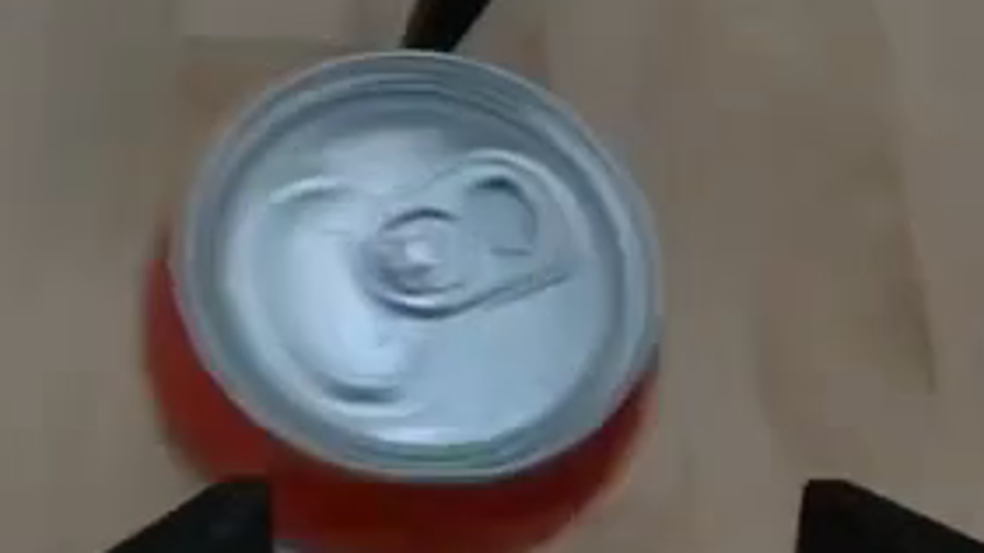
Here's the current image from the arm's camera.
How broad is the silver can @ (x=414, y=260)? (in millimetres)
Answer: Close to 58 millimetres.
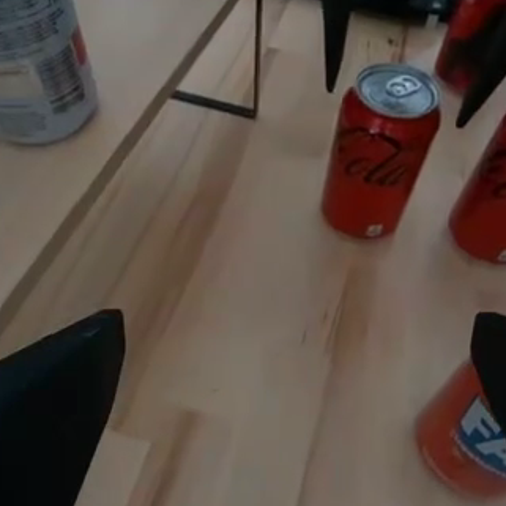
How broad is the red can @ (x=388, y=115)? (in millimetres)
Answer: Close to 61 millimetres.
